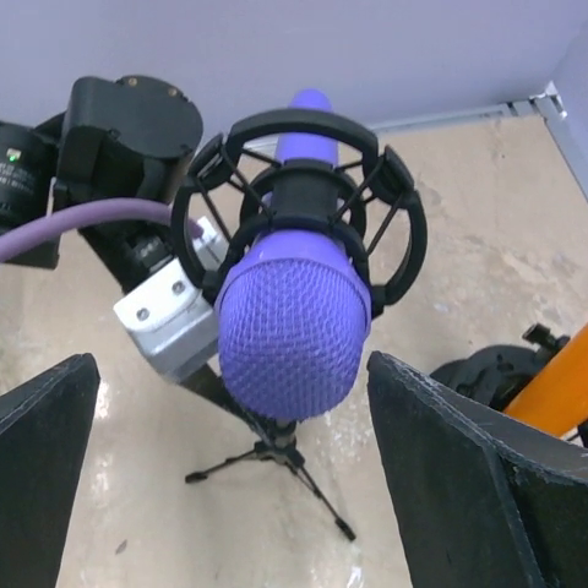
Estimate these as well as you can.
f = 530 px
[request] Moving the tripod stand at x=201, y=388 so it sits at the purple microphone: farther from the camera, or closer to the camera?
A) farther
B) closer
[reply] B
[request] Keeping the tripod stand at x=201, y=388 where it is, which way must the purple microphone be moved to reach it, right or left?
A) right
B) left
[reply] B
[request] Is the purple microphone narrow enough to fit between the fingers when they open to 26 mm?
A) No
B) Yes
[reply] A
